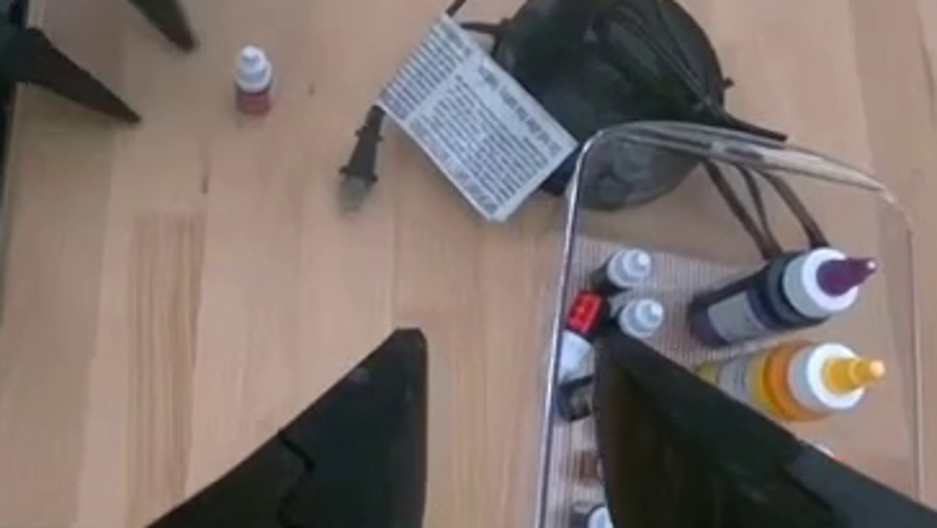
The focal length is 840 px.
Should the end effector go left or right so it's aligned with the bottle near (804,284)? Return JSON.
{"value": "right"}

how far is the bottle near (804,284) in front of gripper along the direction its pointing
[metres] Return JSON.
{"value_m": 0.227}

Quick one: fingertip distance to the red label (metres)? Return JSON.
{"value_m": 0.315}

